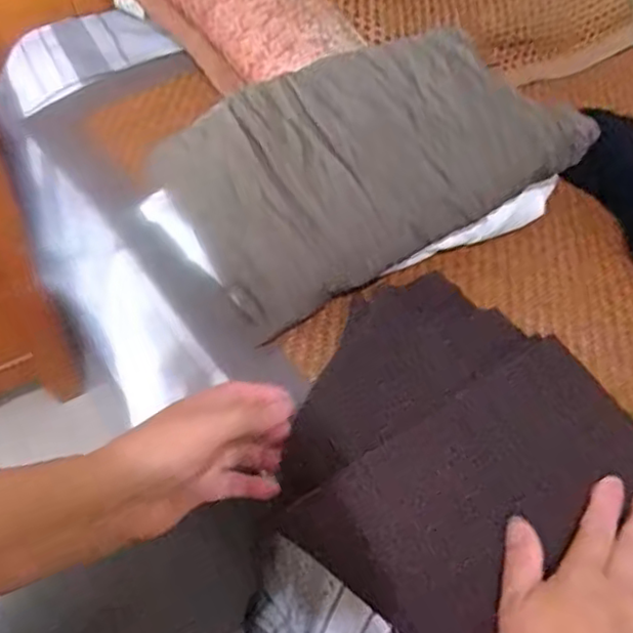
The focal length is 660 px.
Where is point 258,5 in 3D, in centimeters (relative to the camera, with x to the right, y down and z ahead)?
(-5.5, -29.6, 63.0)

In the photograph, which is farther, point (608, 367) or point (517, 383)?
point (608, 367)

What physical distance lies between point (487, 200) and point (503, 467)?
21.3 centimetres

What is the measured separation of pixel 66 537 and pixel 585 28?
76.2cm

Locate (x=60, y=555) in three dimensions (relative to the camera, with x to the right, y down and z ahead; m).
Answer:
(-0.135, 0.126, 0.349)

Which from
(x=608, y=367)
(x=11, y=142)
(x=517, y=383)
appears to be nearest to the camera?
(x=517, y=383)

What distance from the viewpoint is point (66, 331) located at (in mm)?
926

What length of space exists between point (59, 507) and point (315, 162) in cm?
30.1

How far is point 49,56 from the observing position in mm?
763

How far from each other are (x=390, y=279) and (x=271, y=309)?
0.111 metres

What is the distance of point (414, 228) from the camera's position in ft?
1.651

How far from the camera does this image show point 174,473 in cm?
37.1

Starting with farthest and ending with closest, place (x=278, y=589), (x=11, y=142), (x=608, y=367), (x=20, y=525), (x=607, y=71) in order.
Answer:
(x=607, y=71) > (x=11, y=142) > (x=278, y=589) > (x=608, y=367) > (x=20, y=525)

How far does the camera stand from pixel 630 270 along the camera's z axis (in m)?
0.575

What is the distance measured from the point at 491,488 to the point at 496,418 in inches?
1.94

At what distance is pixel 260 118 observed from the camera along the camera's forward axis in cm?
51.2

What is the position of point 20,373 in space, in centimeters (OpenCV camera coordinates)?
(-41.5, 8.0, 93.0)

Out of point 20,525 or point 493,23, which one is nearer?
point 20,525

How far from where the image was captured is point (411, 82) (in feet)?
1.727

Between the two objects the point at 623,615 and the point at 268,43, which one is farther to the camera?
the point at 268,43

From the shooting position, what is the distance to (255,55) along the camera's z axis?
623 mm

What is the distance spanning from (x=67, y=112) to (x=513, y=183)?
1.488 feet

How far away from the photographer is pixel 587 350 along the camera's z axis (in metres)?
0.524
